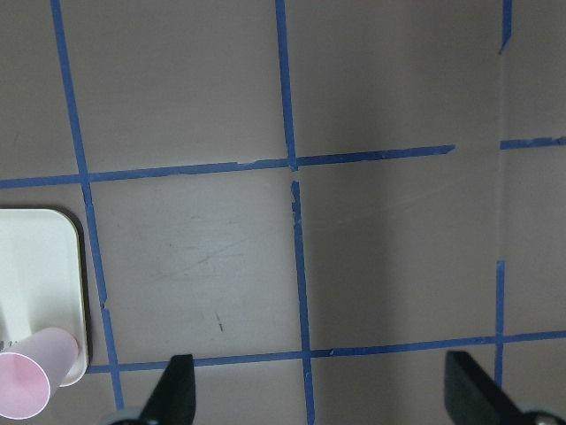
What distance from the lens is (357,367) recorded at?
517 millimetres

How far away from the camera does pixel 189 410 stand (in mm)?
139

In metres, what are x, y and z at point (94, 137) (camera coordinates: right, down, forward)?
(-0.217, -0.087, 0.465)

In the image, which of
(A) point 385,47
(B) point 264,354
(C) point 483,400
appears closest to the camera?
(C) point 483,400

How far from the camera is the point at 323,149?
1.538 ft

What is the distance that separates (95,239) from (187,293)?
126 mm

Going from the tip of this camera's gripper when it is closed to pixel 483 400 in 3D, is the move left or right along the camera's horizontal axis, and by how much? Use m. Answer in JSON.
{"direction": "right", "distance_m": 0.044}

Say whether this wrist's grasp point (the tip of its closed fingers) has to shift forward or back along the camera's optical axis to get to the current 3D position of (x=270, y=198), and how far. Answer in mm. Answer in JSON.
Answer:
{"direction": "forward", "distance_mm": 318}

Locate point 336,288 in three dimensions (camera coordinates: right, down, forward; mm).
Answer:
(62, 90, 498)

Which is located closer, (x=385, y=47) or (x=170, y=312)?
(x=385, y=47)

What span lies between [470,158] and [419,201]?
0.075 metres

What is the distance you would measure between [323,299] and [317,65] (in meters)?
0.272

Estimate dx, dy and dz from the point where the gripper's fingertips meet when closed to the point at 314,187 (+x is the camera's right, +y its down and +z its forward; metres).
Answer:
(0.021, -0.089, 0.316)

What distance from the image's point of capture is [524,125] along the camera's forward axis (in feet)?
1.528

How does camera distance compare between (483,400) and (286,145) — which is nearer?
(483,400)

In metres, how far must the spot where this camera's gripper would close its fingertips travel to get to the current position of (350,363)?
0.385

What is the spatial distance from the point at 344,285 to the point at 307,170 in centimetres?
14.7

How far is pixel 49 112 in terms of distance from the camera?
459 millimetres

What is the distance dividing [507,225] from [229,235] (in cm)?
32.9

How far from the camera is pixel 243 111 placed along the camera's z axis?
0.461 metres

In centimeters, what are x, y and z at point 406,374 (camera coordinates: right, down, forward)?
(15.3, 20.2, 51.9)

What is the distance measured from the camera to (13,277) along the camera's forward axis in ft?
1.604

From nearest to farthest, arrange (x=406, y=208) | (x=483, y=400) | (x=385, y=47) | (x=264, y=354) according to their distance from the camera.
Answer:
(x=483, y=400) < (x=385, y=47) < (x=406, y=208) < (x=264, y=354)

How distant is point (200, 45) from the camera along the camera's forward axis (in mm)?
448

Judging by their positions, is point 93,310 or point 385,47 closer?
point 385,47

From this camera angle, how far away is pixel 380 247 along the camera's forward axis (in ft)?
1.607

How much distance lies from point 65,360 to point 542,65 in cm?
63.1
